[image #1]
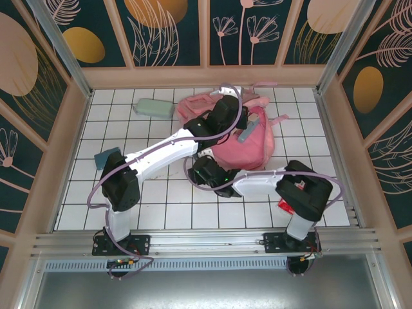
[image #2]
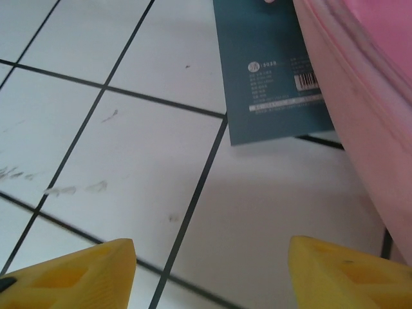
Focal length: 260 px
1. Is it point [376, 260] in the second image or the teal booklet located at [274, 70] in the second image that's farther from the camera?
the teal booklet located at [274, 70] in the second image
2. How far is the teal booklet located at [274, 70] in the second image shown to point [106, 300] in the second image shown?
151 millimetres
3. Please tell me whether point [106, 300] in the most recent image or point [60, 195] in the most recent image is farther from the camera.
point [60, 195] in the most recent image
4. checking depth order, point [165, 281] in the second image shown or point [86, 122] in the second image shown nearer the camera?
point [165, 281] in the second image shown
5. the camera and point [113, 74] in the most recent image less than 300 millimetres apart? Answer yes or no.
yes
